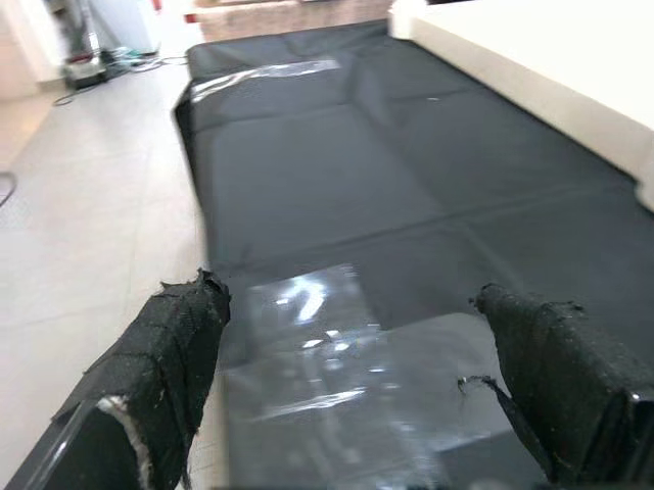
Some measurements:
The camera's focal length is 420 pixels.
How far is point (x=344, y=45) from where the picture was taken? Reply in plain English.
Roughly 59.7 centimeters.
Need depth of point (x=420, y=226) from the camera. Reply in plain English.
Its depth is about 25.2 centimeters.
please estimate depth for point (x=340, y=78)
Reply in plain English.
47.9 centimeters from the camera.
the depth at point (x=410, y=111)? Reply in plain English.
39.3 centimeters or so.
